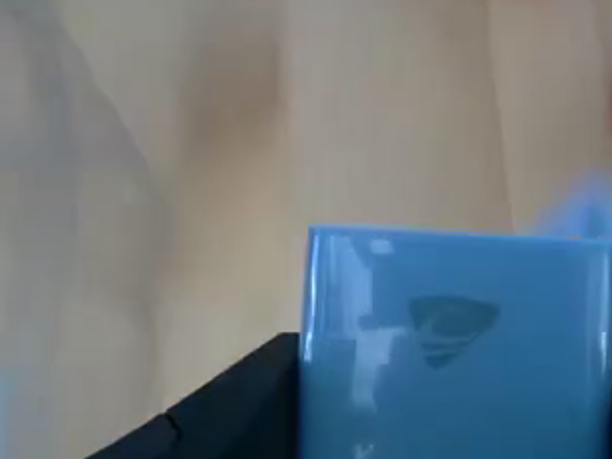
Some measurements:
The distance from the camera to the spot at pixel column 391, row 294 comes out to 9.0 cm.
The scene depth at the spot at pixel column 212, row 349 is 26.2 cm.
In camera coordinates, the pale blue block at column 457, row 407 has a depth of 8.6 cm.
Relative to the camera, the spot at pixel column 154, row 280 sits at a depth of 27.9 cm.
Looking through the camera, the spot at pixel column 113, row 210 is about 29.8 cm away.
